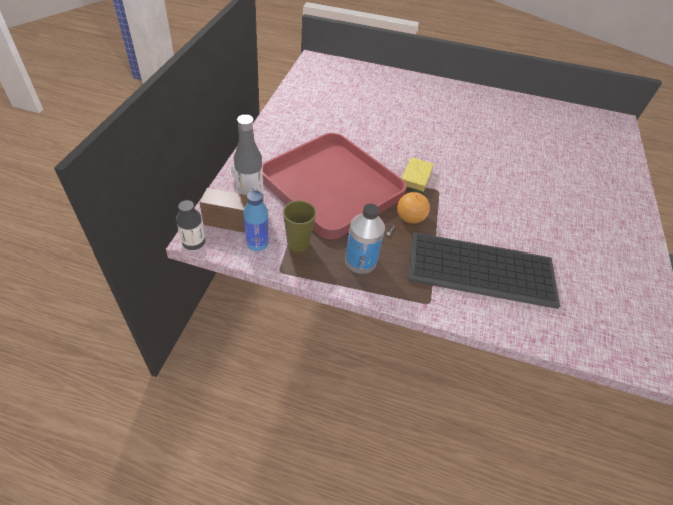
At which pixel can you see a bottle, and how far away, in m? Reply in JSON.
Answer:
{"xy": [364, 240], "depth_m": 0.910}

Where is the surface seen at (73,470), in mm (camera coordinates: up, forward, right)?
(-642, 1333, -775)

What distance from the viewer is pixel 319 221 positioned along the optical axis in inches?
42.01

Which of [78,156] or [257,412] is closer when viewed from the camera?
[78,156]

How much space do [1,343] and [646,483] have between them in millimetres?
2144

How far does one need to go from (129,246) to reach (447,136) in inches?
35.62

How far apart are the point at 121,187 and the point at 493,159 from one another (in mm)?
946

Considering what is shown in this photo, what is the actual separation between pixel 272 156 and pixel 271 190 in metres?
0.135

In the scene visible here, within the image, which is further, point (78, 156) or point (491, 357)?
point (491, 357)

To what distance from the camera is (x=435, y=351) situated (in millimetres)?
1714

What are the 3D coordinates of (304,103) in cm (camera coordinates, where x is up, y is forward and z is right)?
(43.9, 137.8, -9.4)

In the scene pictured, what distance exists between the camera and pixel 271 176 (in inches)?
45.36

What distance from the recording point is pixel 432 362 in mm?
1684

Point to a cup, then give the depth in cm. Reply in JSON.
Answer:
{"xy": [299, 231], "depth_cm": 94.6}

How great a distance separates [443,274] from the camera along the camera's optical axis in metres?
0.983

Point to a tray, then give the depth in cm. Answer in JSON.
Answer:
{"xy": [332, 181], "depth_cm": 116.0}

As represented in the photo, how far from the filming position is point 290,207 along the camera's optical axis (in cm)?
96.9

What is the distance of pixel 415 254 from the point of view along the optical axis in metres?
1.016

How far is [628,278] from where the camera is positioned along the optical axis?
1.047 meters
